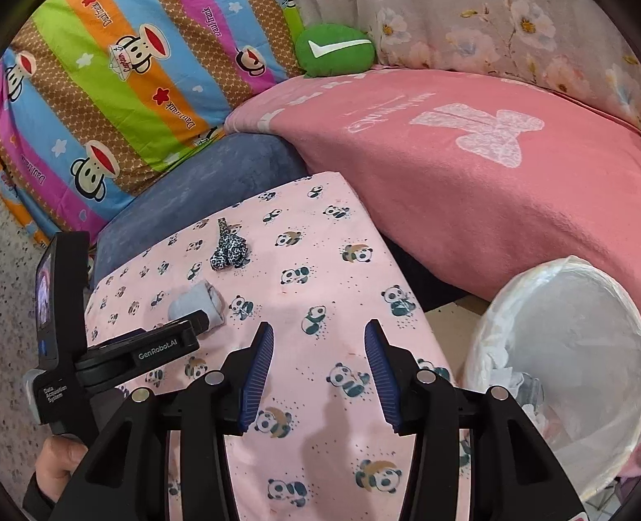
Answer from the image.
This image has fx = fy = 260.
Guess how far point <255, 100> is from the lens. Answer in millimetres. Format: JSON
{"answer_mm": 844}

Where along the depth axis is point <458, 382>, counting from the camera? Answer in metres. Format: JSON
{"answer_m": 0.172}

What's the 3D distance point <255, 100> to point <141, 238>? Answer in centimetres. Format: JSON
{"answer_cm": 67.6}

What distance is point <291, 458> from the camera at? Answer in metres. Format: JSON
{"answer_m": 0.163}

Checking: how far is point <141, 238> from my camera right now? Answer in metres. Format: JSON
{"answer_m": 0.540}

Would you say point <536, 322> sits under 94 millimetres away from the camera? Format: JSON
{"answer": false}

